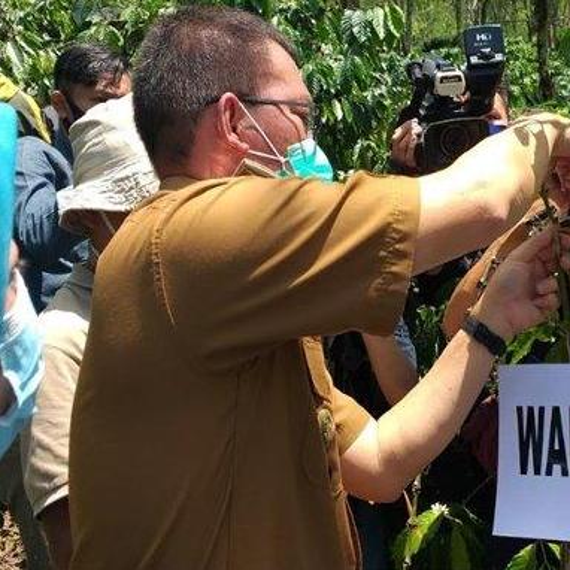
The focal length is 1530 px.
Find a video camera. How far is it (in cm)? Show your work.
Position in the image: (455, 97)
Opposite edges: (423, 172), (490, 24)
Apparent size = √((490 - 423)² + (172 - 24)²) = 162 px
Physical size ≈ 28.6 cm
Distance = focal length × physical size / apparent size = 1530 × 28.6 / 162 = 270.1 cm
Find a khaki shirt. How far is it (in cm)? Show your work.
Position in the image: (57, 391)
Opposite edges: (36, 514), (78, 263)
Apparent size = √((78 - 36)² + (514 - 263)²) = 254 px
Physical size ≈ 40.2 cm
Distance = focal length × physical size / apparent size = 1530 × 40.2 / 254 = 242.1 cm
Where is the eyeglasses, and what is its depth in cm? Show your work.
Position in the image: (293, 105)
Opposite edges: (237, 96), (315, 115)
Apparent size = √((315 - 237)² + (115 - 96)²) = 80 px
Physical size ≈ 11.1 cm
Distance = focal length × physical size / apparent size = 1530 × 11.1 / 80 = 212.3 cm
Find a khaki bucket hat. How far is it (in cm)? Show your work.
Position in the image: (106, 164)
Opposite edges: (82, 232), (124, 96)
Apparent size = √((124 - 82)² + (232 - 96)²) = 142 px
Physical size ≈ 23.1 cm
Distance = focal length × physical size / apparent size = 1530 × 23.1 / 142 = 248.9 cm
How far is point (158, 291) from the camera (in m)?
1.883
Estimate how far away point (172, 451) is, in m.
1.942
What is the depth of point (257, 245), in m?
1.840
